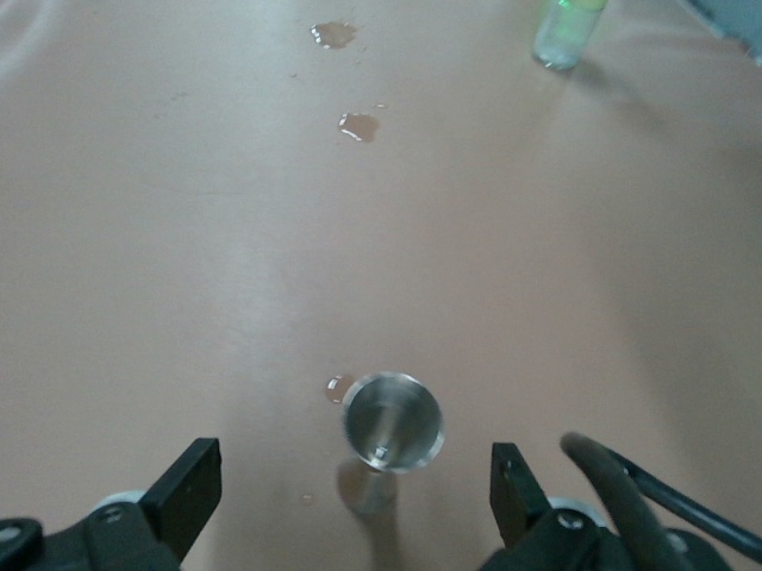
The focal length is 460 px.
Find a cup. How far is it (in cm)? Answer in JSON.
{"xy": [393, 415], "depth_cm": 23.6}
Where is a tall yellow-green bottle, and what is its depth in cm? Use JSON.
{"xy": [567, 26], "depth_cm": 64.4}
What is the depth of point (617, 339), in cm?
40.9
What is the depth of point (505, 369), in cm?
37.6
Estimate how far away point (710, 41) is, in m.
0.824
